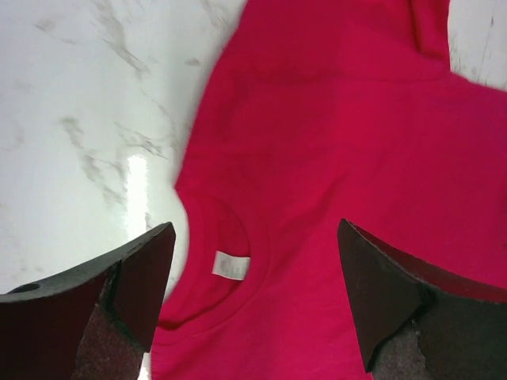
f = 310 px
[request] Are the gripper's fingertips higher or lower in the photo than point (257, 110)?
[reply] Lower.
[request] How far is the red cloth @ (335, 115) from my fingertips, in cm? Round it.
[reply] Approximately 19 centimetres.
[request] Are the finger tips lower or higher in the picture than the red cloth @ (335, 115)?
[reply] Lower.
